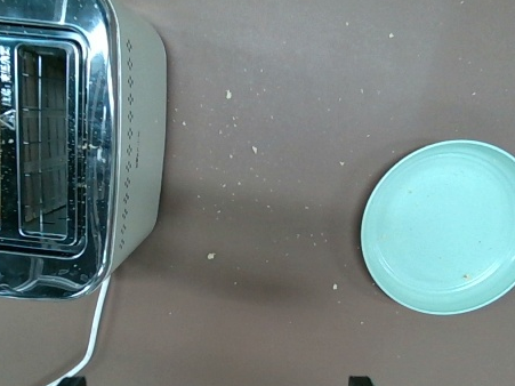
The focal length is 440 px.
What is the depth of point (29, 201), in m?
0.335
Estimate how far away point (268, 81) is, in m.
0.474
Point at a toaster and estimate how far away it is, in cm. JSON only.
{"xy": [77, 64], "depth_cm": 30.2}
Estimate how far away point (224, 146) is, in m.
0.492
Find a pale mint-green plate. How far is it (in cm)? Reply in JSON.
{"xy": [452, 233], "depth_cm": 50.4}
